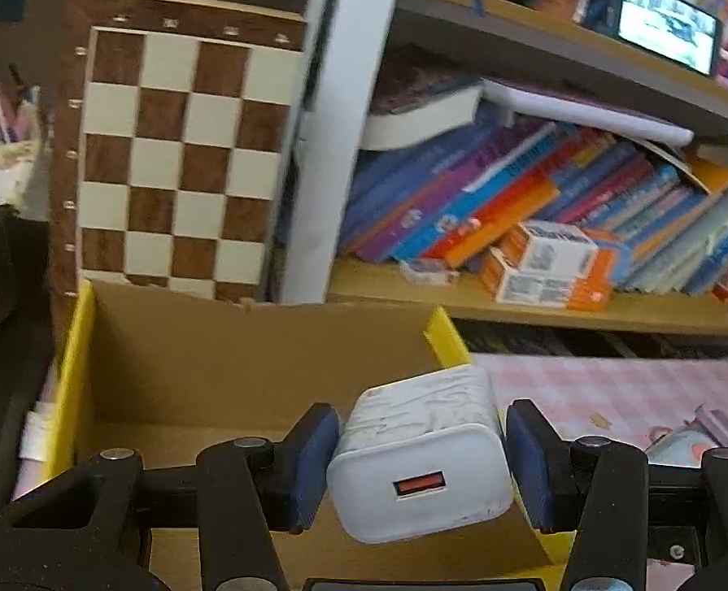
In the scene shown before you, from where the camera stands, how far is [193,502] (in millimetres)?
93

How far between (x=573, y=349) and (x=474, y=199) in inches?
12.12

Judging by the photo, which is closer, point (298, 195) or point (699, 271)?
point (298, 195)

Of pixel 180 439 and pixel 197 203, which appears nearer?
pixel 197 203

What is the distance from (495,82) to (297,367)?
0.290m

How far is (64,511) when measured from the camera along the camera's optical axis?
0.272 feet

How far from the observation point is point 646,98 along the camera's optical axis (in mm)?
748

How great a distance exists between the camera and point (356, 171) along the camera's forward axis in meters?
0.577

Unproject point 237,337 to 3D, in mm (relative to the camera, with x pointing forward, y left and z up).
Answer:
(387, 82, -28)

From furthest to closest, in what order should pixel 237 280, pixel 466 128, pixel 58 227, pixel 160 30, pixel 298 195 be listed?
pixel 466 128
pixel 298 195
pixel 237 280
pixel 58 227
pixel 160 30

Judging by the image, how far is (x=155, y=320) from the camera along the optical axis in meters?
0.366

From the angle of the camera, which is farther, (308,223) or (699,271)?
(699,271)

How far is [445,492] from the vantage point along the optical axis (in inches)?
4.73

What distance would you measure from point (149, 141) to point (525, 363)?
0.427 m

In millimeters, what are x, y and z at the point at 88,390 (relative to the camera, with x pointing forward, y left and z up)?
(344, 171, -59)

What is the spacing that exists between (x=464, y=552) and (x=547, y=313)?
1.118 ft

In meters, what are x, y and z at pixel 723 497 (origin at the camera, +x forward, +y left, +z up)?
(0.073, -0.051, -0.030)

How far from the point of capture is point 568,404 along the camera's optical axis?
557 millimetres

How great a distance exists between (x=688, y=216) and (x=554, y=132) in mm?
233

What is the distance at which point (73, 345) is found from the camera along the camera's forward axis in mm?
291

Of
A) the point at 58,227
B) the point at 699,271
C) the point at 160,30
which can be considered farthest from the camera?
the point at 699,271

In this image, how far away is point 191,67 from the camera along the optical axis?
0.321 m

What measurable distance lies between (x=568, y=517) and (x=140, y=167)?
1.063 ft
